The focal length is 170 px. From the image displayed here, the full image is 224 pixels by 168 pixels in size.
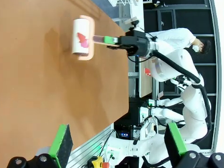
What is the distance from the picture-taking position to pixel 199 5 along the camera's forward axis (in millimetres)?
3795

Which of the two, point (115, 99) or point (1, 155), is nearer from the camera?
point (1, 155)

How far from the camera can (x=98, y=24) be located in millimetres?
768

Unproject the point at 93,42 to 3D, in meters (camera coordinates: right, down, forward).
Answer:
(-0.057, -0.129, 0.514)

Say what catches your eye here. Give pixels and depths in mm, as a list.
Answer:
- roller (82, 39): 468 mm

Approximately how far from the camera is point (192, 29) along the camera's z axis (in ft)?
12.849

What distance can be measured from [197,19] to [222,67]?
1411 millimetres

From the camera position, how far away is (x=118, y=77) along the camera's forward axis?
41.19 inches

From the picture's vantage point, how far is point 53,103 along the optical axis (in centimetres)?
47.2

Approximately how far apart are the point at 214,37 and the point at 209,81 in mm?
1126

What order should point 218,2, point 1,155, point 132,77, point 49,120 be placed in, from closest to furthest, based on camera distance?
point 1,155 → point 49,120 → point 132,77 → point 218,2

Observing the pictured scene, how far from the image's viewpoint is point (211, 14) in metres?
3.702

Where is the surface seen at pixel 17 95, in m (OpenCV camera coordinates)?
(-0.213, 0.027, 0.346)

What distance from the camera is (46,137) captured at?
0.435 metres

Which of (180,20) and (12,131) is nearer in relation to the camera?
(12,131)

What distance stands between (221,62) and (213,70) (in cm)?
33.4

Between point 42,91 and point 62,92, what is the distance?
9.3cm

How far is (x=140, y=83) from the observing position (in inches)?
79.42
